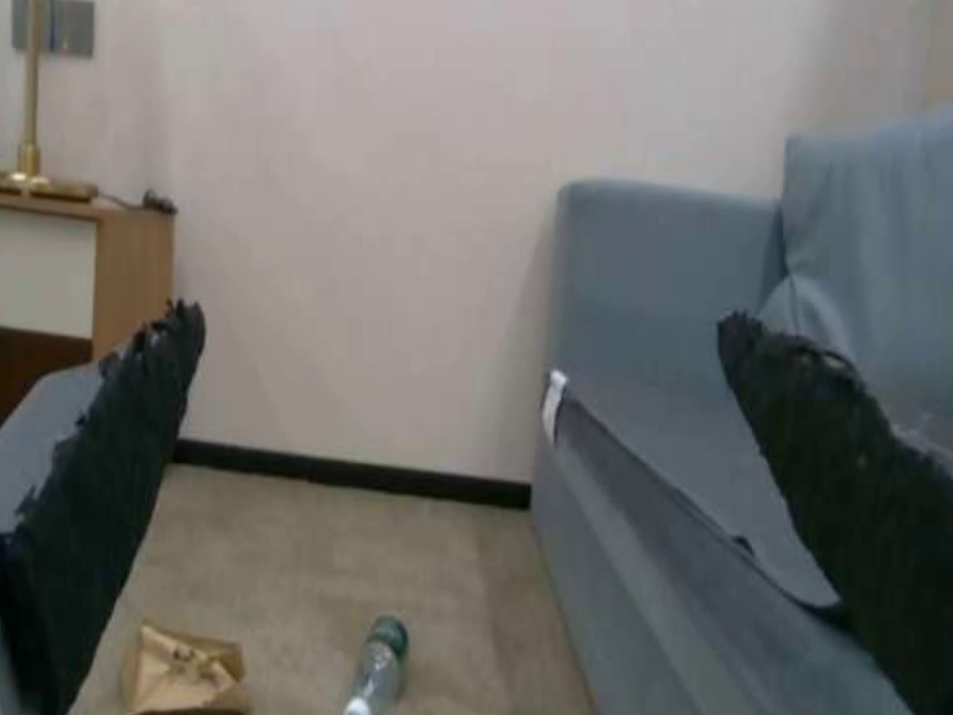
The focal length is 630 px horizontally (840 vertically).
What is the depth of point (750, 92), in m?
1.39
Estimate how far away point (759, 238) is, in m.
1.24
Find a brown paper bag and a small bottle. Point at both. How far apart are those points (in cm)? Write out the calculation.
Brown paper bag: pixel (180, 672), depth ≈ 75.6 cm
Small bottle: pixel (375, 658), depth ≈ 83.0 cm
Offset across the image ≈ 23.1 cm
Depth offset = 83.0 - 75.6 = 7.4 cm
Straight-line distance = sqrt(offset across the image^2 + depth offset^2) = sqrt(23.1^2 + 7.4^2) = 24.3 cm
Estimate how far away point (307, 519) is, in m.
1.27
